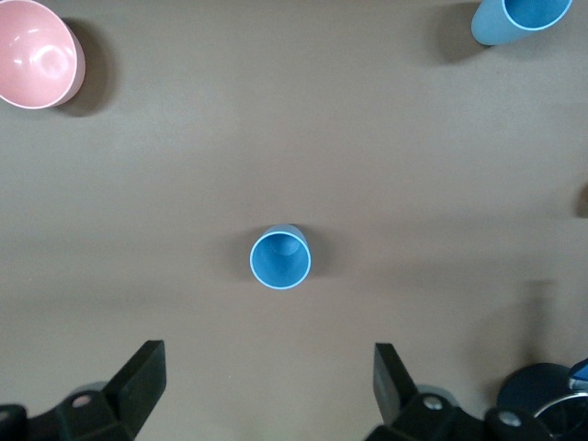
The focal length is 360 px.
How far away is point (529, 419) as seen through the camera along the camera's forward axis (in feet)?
0.310

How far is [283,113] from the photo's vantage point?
0.522 metres

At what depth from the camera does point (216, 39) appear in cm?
50.4

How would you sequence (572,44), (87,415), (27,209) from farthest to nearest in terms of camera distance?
(27,209)
(572,44)
(87,415)

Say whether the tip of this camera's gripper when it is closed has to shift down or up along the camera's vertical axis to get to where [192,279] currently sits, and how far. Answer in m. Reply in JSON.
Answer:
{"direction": "down", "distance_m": 0.035}

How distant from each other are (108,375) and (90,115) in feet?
1.448

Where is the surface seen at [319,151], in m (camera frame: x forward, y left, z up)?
(0.531, -0.034, 0.106)

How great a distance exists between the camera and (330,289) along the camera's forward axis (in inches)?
22.65

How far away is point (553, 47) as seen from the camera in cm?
49.2

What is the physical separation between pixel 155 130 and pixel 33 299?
363 mm

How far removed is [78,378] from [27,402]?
112 mm

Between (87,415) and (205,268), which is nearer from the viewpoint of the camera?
(87,415)

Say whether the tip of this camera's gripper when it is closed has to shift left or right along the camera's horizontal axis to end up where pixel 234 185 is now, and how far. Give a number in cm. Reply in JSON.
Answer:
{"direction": "left", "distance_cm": 8.4}

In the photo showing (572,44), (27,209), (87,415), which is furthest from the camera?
(27,209)

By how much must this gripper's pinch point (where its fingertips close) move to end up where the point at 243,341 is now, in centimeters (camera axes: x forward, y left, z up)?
(43.5, 7.9, -14.2)

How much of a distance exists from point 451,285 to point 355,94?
33.4 centimetres

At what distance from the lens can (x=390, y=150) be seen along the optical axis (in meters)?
0.527

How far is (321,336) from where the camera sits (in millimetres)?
593

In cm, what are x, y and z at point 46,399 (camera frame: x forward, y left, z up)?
(63.6, 45.1, -32.0)

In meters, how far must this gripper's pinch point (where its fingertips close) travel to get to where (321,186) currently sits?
0.398

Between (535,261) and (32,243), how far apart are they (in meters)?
0.808

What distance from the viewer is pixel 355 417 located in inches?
24.52

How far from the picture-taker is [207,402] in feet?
2.054

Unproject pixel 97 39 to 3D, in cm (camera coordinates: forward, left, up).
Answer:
(50.9, 28.7, 26.3)

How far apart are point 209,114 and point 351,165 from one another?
0.224 meters

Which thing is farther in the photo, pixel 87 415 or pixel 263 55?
pixel 263 55

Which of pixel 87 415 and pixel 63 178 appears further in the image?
pixel 63 178
